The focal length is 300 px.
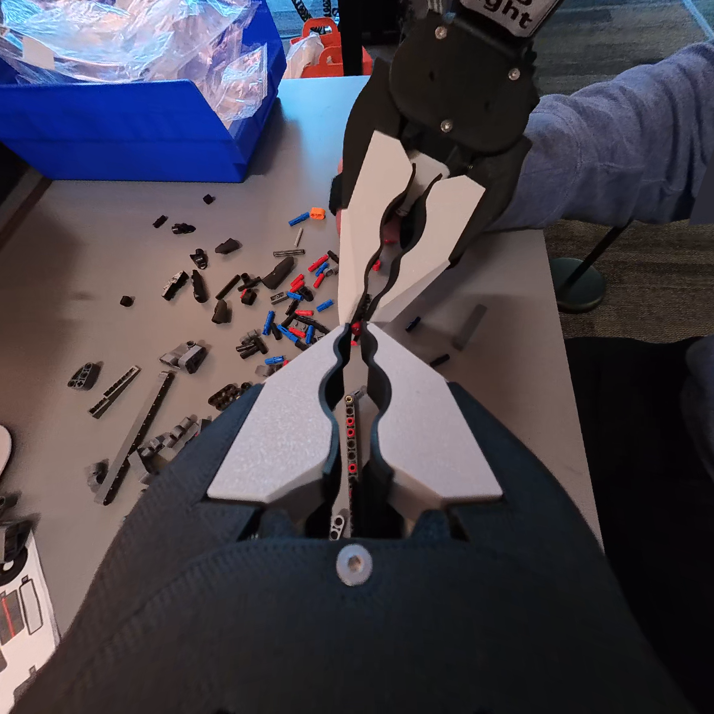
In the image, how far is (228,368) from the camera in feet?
0.836

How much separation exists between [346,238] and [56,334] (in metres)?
0.310

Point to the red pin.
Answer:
(356, 327)

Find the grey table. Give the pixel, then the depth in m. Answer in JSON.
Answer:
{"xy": [77, 270], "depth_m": 0.315}

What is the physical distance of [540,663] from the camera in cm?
4.0

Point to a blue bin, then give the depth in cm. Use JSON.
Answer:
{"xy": [116, 127], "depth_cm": 30.1}

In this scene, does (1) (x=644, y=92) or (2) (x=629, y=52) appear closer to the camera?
(1) (x=644, y=92)

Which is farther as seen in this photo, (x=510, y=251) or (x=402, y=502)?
(x=510, y=251)

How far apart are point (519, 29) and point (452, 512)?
0.657 ft

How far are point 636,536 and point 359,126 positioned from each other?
1.216ft

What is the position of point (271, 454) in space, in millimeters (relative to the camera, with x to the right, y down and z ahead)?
(-21, 23, 72)

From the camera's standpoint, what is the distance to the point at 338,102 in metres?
0.405

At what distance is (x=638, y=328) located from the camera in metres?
1.038

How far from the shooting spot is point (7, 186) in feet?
1.226

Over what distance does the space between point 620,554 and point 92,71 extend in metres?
0.639

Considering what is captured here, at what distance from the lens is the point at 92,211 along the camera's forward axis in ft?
1.155

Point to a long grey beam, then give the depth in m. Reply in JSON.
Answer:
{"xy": [135, 436], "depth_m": 0.229}

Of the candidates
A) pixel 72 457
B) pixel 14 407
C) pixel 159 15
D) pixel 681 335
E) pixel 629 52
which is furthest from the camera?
pixel 629 52

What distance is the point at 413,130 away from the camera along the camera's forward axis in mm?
148

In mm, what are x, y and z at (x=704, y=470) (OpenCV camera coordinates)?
(283, 92, 244)

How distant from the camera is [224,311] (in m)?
0.271
